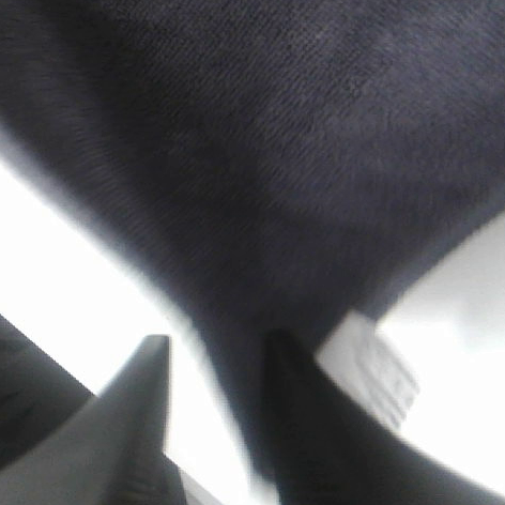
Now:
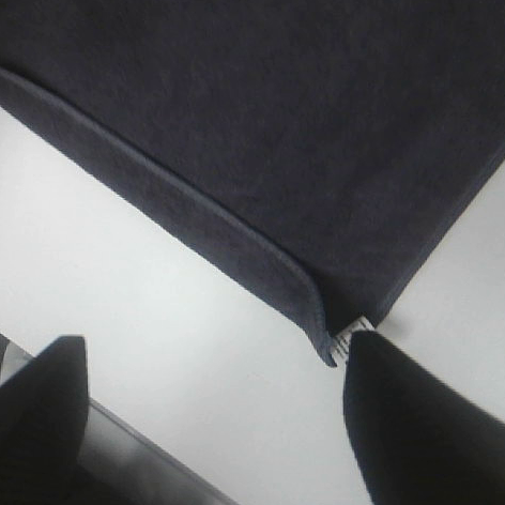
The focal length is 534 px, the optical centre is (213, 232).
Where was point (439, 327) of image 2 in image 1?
out of view
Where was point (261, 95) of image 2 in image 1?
out of view
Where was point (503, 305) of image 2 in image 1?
out of view
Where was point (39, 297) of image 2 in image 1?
out of view
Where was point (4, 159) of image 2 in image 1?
out of view
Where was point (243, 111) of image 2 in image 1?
out of view
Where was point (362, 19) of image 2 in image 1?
out of view
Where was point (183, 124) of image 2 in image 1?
out of view
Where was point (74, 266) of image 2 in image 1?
out of view
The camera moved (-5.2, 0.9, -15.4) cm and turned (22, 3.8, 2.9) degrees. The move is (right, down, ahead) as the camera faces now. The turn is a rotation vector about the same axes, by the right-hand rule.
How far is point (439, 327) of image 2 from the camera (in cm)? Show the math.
Match in image 1: out of view, so can't triangulate
Depth by eye ≈ 26.8 cm
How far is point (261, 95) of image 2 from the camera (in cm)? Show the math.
Match in image 1: out of view, so can't triangulate
Depth by eye ≈ 27.7 cm
